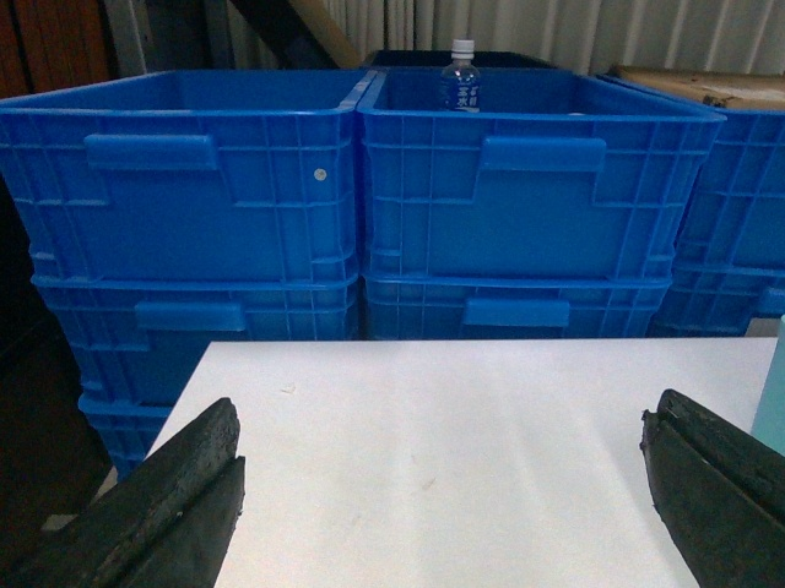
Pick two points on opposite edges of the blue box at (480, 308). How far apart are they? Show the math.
True span ≈ 30.4 cm
Edges: (367, 308), (658, 308)
Span in pixels = 658 − 367 = 291 px
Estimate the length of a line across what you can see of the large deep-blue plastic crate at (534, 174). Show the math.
True span ≈ 30.1 cm
Edges: (366, 172), (695, 176)
Span in pixels = √((695 − 366)² + (176 − 172)²) = 329 px
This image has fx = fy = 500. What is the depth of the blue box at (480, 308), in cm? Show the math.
Distance from the camera = focal length × true span ÷ span in pixels = 500 × 30.4 ÷ 291 = 52.2 cm
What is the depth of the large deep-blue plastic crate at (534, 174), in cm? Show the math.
Distance from the camera = focal length × true span ÷ span in pixels = 500 × 30.1 ÷ 329 = 45.7 cm
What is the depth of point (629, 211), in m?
0.464
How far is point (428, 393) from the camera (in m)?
0.431
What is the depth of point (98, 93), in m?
0.539
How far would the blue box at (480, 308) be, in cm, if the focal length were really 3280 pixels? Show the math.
Distance from the camera = focal length × true span ÷ span in pixels = 3280 × 30.4 ÷ 291 = 342.7 cm
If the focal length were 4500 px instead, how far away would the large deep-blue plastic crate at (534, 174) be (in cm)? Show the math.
Distance from the camera = focal length × true span ÷ span in pixels = 4500 × 30.1 ÷ 329 = 411.7 cm
